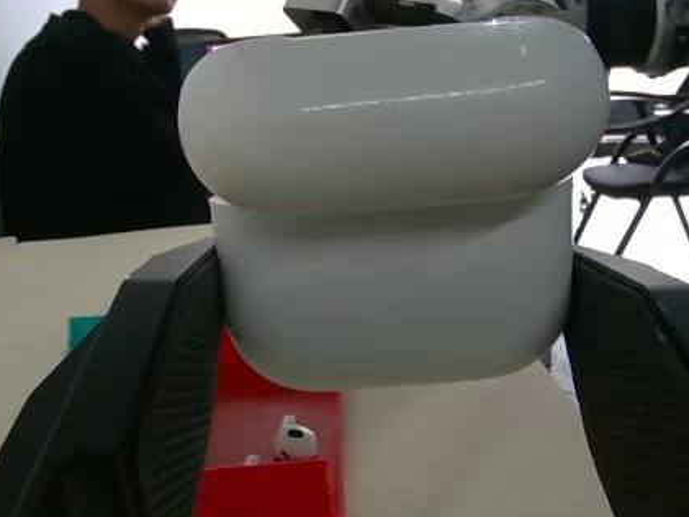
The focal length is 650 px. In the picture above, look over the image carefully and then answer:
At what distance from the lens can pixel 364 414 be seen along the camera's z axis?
15.61 inches

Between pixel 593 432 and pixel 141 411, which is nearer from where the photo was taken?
pixel 141 411

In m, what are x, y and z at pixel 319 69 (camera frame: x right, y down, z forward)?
(-0.003, -0.023, 0.079)

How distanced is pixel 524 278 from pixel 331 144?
32 millimetres

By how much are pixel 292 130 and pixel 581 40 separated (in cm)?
3.9

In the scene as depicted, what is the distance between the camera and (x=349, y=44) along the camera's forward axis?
8.1 centimetres

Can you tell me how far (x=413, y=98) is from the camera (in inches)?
2.99

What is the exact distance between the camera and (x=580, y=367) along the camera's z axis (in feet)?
0.30

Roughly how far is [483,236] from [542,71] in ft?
0.07

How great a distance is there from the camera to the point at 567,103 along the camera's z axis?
0.252ft

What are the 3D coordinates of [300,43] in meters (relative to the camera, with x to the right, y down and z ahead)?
(-0.006, -0.028, 0.083)

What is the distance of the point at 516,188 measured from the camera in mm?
81

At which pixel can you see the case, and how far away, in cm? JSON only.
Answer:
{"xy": [388, 220], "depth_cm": 8.6}

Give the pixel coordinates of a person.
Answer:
(103, 72)

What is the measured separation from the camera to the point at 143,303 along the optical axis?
77 mm

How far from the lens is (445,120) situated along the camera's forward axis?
0.08 m

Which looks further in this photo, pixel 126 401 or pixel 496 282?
pixel 496 282
